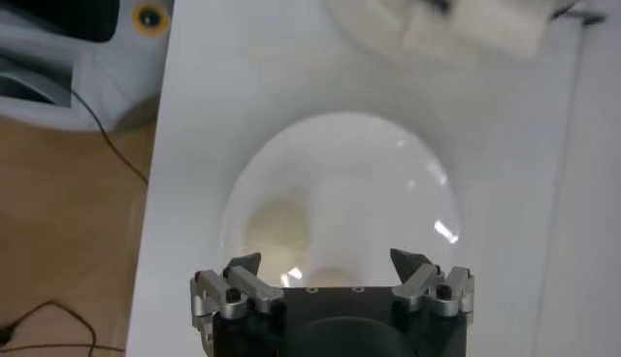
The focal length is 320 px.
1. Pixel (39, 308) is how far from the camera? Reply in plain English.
Its depth is about 100.4 centimeters.
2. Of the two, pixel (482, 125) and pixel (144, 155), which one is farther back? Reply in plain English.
Pixel (144, 155), it's more distant.
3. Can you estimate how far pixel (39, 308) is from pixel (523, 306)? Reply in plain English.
Around 131.7 centimeters.
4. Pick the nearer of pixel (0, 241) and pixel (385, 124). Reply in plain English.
Pixel (385, 124), it seems.
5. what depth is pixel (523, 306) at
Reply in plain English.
Looks like 49.5 centimeters.
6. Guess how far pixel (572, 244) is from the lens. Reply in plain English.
That's 51.2 centimeters.
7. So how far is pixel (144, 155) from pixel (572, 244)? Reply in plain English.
Somewhere around 113.2 centimeters.
